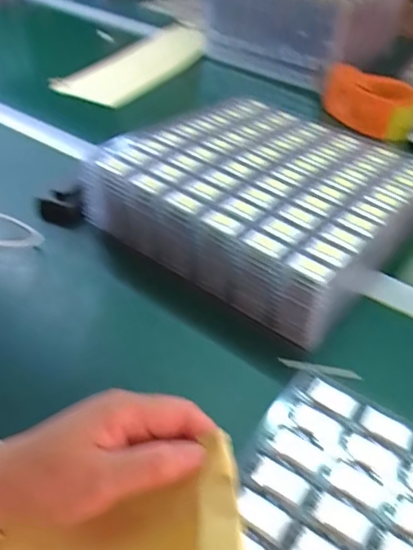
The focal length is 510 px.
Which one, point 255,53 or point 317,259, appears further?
point 255,53

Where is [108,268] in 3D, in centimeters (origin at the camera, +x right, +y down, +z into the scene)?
(-9.5, -0.7, 50.4)

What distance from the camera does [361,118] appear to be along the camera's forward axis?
77.5 cm

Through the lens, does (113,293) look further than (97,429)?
Yes

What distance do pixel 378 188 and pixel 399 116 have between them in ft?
1.028

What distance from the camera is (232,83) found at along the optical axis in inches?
37.47

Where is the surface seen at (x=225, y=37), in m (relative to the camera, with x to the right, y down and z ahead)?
(0.036, -0.444, 0.966)

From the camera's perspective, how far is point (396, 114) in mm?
739

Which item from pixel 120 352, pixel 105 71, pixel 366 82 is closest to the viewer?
pixel 120 352

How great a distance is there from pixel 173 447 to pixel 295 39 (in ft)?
2.648

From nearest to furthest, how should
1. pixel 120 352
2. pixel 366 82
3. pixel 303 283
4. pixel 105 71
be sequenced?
pixel 303 283
pixel 120 352
pixel 366 82
pixel 105 71

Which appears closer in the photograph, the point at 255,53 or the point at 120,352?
the point at 120,352

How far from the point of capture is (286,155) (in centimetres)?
53.0

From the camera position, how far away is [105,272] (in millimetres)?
494

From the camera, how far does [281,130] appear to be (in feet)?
1.891

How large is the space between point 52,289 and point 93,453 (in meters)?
0.229

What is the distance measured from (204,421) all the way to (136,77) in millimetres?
845

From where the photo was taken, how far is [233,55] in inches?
36.21

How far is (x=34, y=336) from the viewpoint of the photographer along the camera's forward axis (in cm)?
44.1

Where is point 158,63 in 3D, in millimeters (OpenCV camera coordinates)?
(-93, -413, 1012)

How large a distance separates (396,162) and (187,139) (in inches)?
8.74

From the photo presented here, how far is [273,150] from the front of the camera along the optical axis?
0.538 metres

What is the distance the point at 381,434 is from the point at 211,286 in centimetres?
18.5
